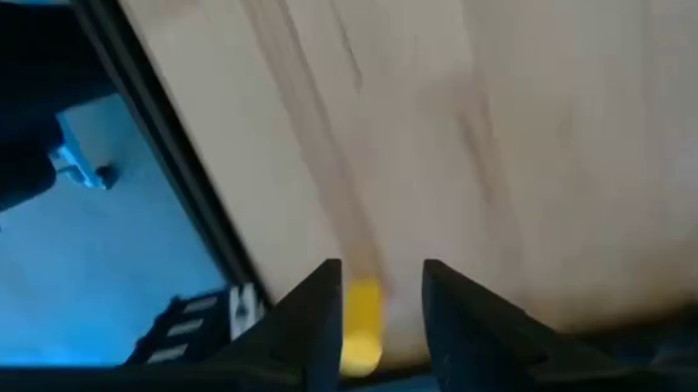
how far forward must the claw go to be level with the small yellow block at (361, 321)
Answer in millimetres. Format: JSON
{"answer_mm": 138}

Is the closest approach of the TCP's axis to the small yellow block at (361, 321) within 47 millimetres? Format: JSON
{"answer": false}

